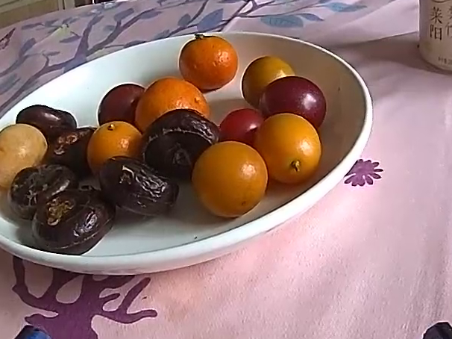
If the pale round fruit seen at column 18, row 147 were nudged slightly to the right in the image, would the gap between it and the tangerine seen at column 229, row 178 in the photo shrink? yes
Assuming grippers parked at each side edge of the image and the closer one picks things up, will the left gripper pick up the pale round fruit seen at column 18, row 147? yes
